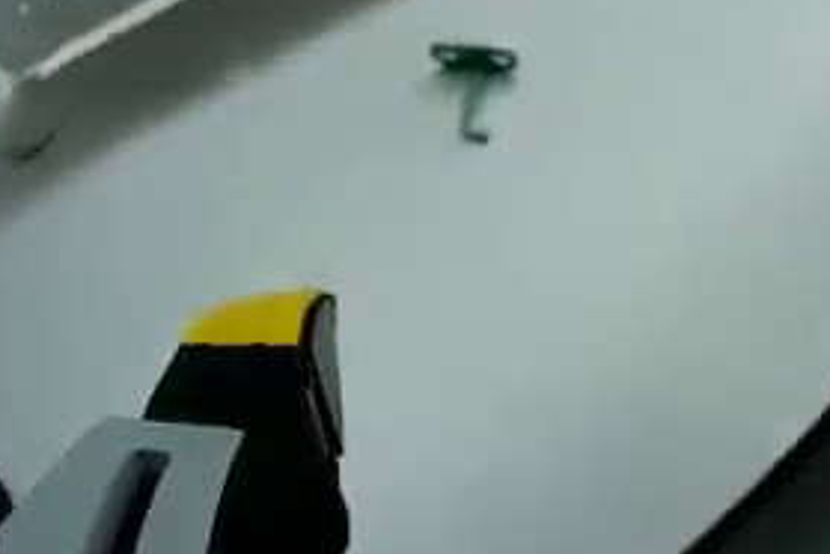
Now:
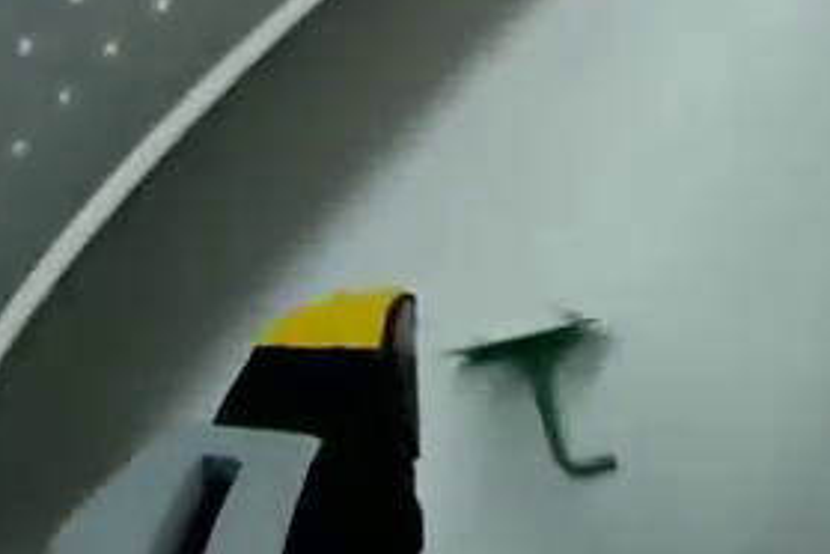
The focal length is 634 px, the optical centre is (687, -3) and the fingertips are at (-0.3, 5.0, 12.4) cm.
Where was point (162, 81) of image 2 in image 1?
out of view
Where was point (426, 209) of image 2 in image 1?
[446, 0]
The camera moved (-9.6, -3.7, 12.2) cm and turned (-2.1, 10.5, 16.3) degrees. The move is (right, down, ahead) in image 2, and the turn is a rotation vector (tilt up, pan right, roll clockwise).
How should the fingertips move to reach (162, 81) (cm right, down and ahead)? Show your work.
Match in image 1: out of view, so can't triangulate
Depth by eye ≈ 17.1 cm
Right of the camera ≈ -19.2 cm
Down from the camera ≈ 3.1 cm
From the fingertips = (right, down, depth) − fingertips = (-19.2, 3.1, 17.1) − (-0.3, 5.0, 12.4) = (-18.9, -1.9, 4.7) cm
Between the fingers? no
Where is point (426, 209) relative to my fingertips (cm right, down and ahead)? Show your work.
Match in image 1: (446, 0)
Lens distortion: too large to triangulate
Depth by eye ≈ 17.9 cm
Right of the camera ≈ -8.2 cm
Down from the camera ≈ 6.6 cm
From the fingertips = (right, down, depth) − fingertips = (-8.2, 6.6, 17.9) − (-0.3, 5.0, 12.4) = (-7.9, 1.6, 5.5) cm
Between the fingers? no
